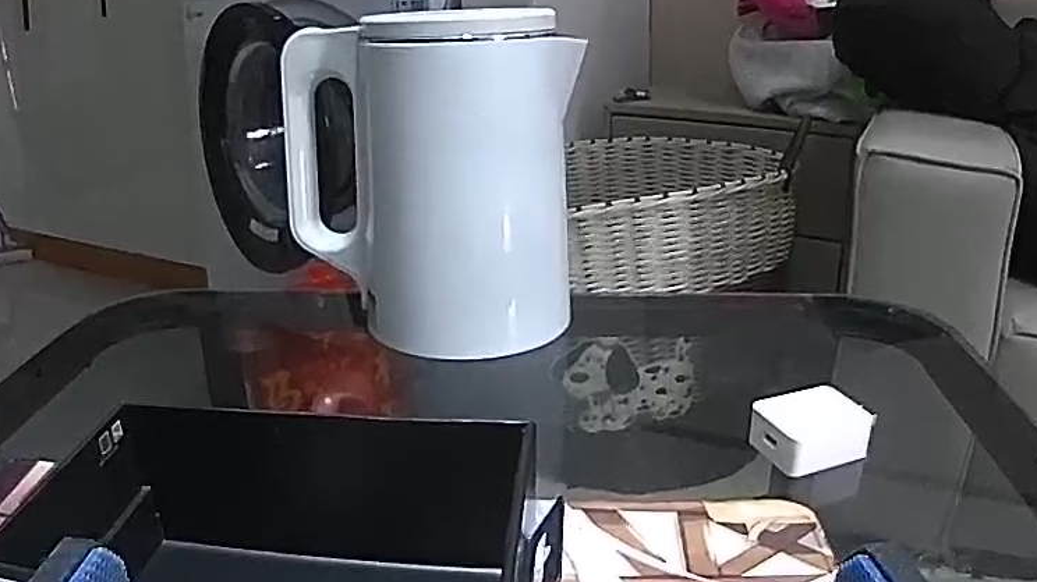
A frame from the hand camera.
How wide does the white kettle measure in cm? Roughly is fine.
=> 19 centimetres
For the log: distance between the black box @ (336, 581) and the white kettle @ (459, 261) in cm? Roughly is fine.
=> 26 centimetres
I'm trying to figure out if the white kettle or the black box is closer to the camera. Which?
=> The black box
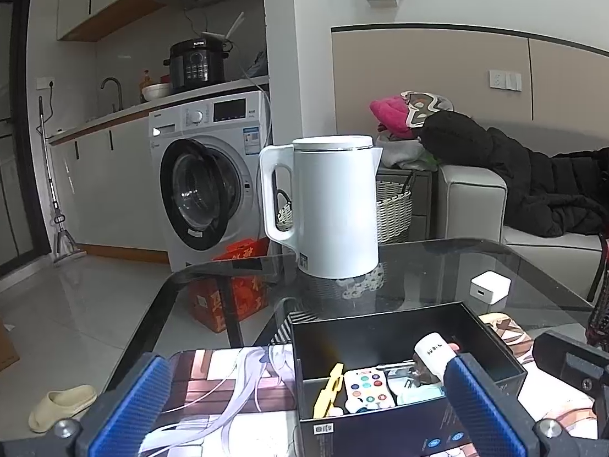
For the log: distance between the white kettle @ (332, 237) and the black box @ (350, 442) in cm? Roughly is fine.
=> 37 centimetres
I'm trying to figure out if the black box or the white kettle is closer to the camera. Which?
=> The black box
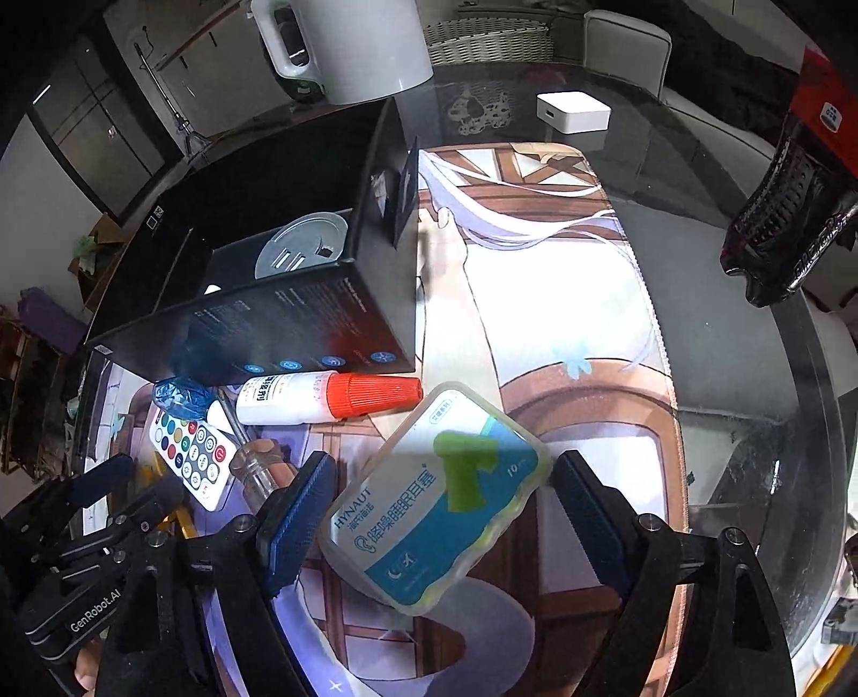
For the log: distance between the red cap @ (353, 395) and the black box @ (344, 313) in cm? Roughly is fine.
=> 4 centimetres
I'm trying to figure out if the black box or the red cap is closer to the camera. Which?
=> The black box
